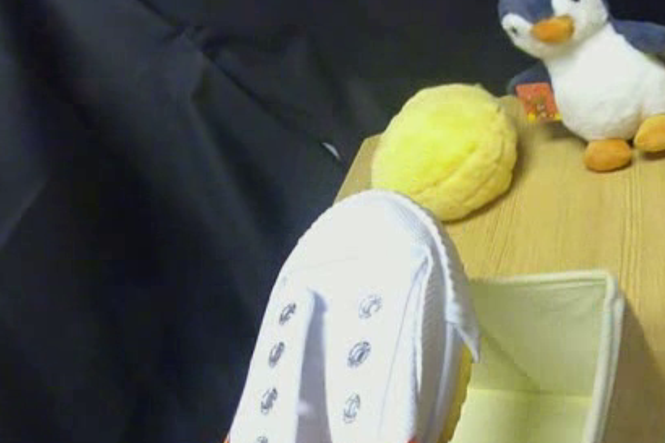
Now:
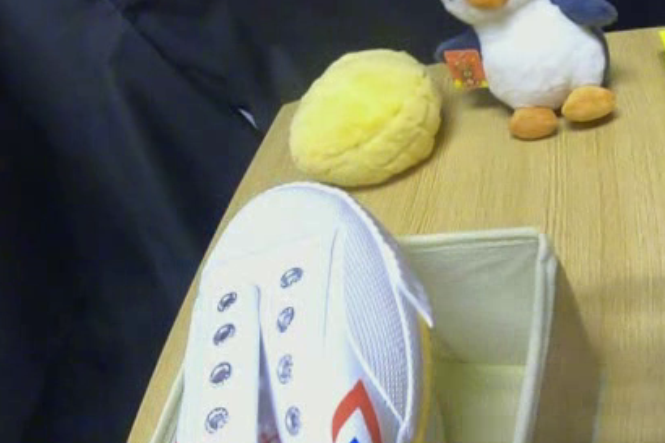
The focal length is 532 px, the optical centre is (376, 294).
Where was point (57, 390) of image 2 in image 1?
[148, 414]
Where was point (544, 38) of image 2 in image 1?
[611, 68]
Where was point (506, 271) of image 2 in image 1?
[580, 304]
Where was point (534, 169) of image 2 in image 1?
[609, 201]
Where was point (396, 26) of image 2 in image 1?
[468, 60]
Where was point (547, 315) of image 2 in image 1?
[614, 344]
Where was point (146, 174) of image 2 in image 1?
[236, 207]
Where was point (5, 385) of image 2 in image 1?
[97, 409]
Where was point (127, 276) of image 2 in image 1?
[219, 306]
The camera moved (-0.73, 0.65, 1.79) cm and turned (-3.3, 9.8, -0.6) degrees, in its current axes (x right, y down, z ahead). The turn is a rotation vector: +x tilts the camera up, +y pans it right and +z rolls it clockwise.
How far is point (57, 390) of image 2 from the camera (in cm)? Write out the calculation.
In image 1: (148, 414)
Lens distortion: too large to triangulate
Depth by eye ≈ 87.1 cm
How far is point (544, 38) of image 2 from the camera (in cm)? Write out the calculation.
In image 1: (611, 68)
Lens distortion: too large to triangulate
Depth by eye ≈ 42.7 cm
